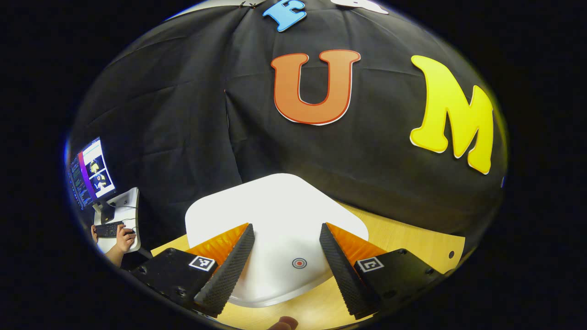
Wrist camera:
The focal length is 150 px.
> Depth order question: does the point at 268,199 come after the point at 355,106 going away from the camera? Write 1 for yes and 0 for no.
0
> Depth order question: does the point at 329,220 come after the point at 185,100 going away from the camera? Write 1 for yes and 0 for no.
0
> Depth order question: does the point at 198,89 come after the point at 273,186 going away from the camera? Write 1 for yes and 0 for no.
1
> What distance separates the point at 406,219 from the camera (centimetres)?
38.9 cm
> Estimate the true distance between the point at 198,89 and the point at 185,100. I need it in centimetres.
8.3 cm
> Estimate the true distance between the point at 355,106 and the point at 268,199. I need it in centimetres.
32.4 cm
